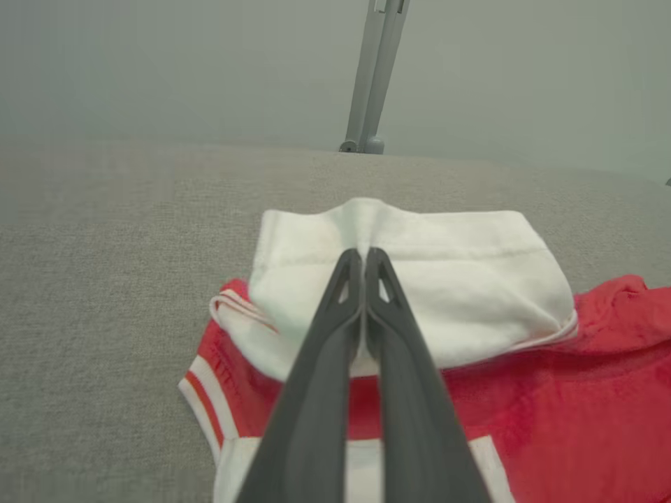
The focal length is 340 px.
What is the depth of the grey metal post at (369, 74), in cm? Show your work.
Actual span ≈ 6.7 cm
Endpoints: (355, 72), (390, 78)
Span in pixels = √((390 - 355)² + (78 - 72)²) = 36 px
Depth = focal length × actual span / span in pixels = 340 × 6.7 / 36 = 63.3 cm
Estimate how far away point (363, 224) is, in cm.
11.3
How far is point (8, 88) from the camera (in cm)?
49.9
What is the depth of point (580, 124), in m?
0.785
